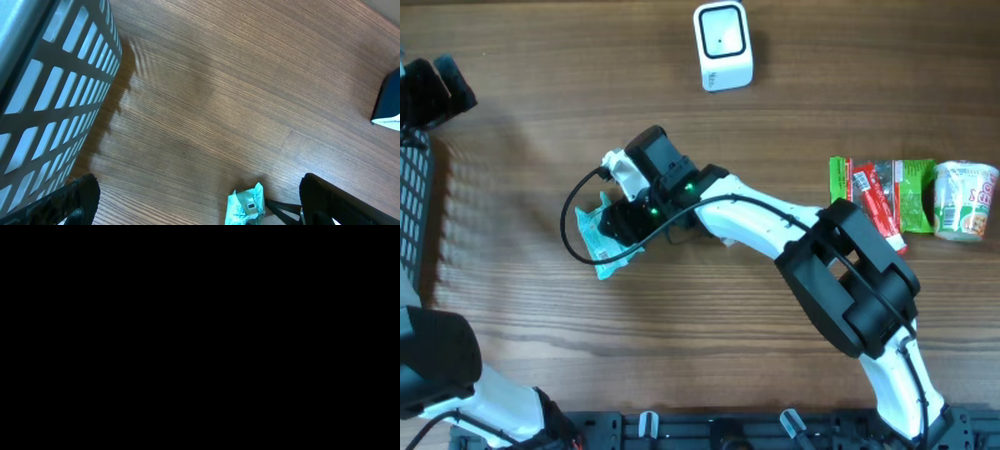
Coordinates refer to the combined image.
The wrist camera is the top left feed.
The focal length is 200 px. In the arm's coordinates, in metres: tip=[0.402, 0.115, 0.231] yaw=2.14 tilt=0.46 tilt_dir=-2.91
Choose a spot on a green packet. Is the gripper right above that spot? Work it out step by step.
Green packet: pixel (247, 205)
Going straight down, the gripper lands at: (176, 129)
Error right in the picture: about 0.112 m
Error up in the picture: about -0.119 m
Picture right, in the arm's axes = (cos(yaw), sin(yaw)) = (cos(2.14), sin(2.14)) = (-0.539, 0.842)
Picture up, in the arm's axes = (-sin(yaw), cos(yaw)) = (-0.842, -0.539)
Move = error right * picture right + error up * picture up = 0.112 * (-0.539, 0.842) + (-0.119) * (-0.842, -0.539) = (0.040, 0.158) m
Goal = tip + move = (0.402, 0.115) + (0.040, 0.158) = (0.442, 0.273) m
Length of the move = sqrt(0.040^2 + 0.158^2) = 0.163 m
Lined up (within 0.02 m)? 0.163 >= 0.02, so no
